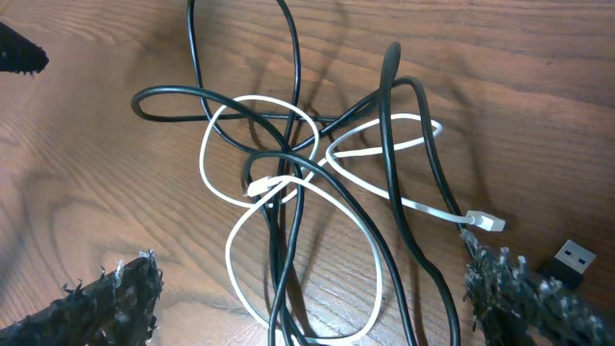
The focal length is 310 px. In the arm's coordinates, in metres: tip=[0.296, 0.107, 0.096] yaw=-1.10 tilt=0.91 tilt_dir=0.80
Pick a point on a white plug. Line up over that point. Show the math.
White plug: at (492, 224)
Spot straight below the gripper: (372, 297)
Offset right in the picture ~ 0.069 m
Offset up in the picture ~ 0.037 m
Picture right, in the arm's axes = (cos(yaw), sin(yaw)) = (cos(-1.10), sin(-1.10)) = (0.454, -0.891)
Picture up, in the arm's axes = (-sin(yaw), cos(yaw)) = (0.891, 0.454)
Move = offset right * picture right + offset up * picture up = 0.069 * (0.454, -0.891) + 0.037 * (0.891, 0.454) = (0.064, -0.045) m
Target = tip + move = (0.296, 0.107) + (0.064, -0.045) = (0.360, 0.062) m
Length of the move = sqrt(0.064**2 + (-0.045)**2) = 0.078 m
Lined up to begin with (within 0.02 m)? 0.078 >= 0.02, so no
